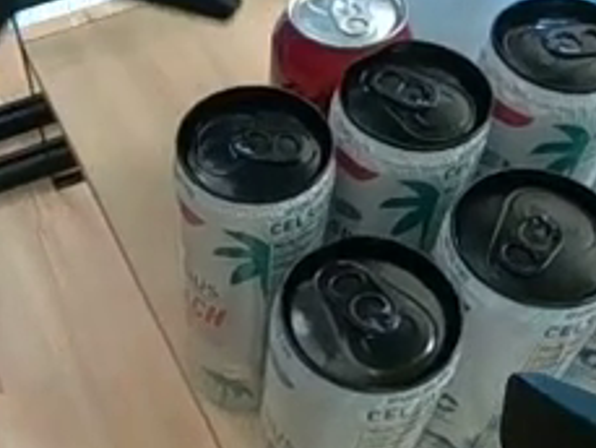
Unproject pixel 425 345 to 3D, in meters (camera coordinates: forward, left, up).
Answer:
(0.252, -0.036, -0.035)

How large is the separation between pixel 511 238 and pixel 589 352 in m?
0.082

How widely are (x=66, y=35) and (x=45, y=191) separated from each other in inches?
6.00

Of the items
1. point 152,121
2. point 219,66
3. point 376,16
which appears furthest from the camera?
point 219,66

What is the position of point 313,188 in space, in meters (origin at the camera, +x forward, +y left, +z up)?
(0.287, -0.004, 0.012)

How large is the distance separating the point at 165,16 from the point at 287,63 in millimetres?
203

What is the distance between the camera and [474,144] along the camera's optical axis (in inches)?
11.98

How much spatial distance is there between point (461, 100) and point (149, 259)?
0.201 metres

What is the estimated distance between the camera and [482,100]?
0.314m

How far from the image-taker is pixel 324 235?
0.340m

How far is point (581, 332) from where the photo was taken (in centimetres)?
27.6

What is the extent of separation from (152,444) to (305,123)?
0.309 meters

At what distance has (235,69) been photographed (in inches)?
21.31

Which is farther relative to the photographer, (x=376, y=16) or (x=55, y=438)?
(x=55, y=438)

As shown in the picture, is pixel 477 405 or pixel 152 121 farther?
pixel 152 121

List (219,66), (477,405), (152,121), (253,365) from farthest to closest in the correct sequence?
(219,66)
(152,121)
(253,365)
(477,405)

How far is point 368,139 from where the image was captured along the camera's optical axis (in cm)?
30.2

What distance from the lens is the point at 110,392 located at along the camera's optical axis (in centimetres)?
55.5

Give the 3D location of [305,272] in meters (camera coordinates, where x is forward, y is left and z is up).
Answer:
(0.262, -0.001, -0.015)

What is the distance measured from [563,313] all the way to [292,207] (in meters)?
0.089

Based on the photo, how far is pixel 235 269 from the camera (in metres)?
0.306

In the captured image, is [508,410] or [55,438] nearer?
[508,410]

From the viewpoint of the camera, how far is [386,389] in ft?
0.793
